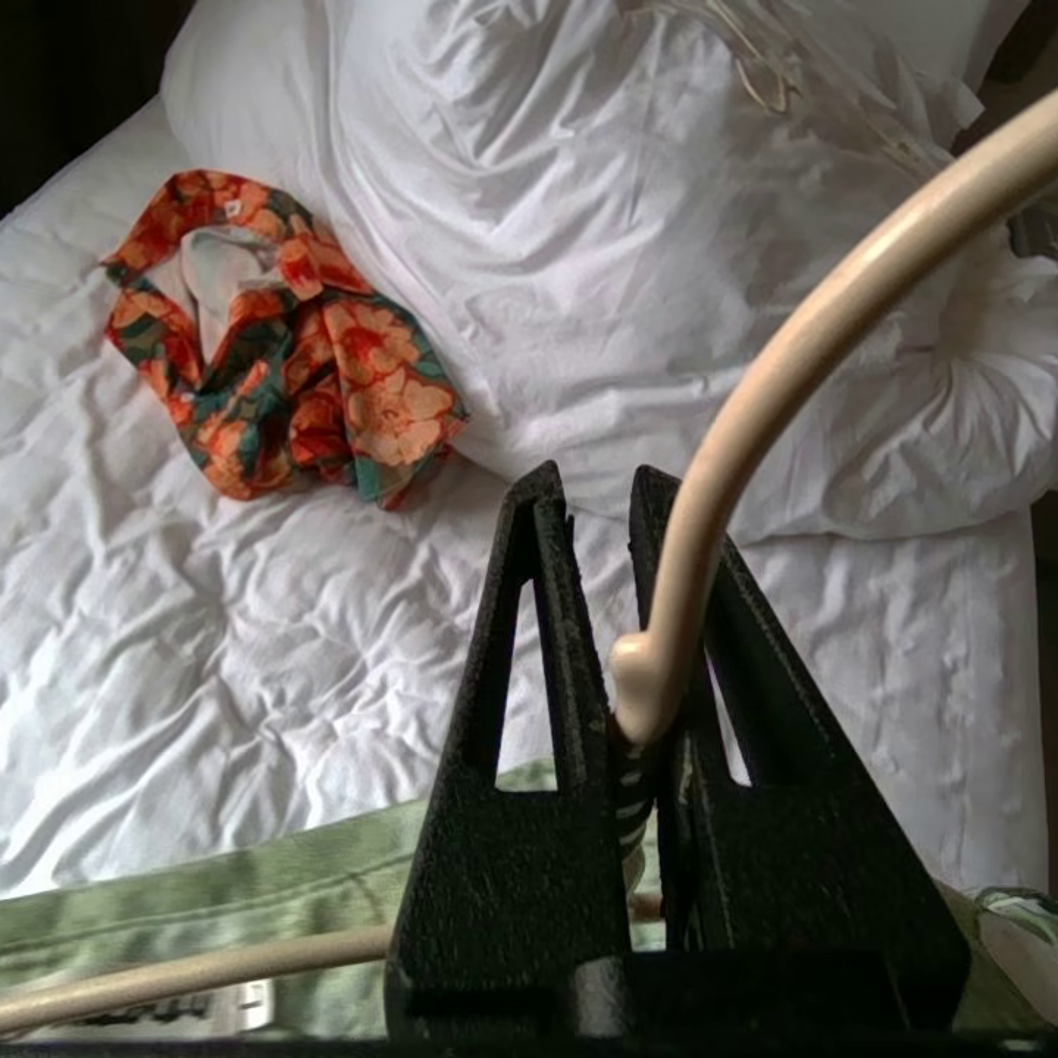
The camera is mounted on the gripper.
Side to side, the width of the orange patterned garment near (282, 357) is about 0.227 m.
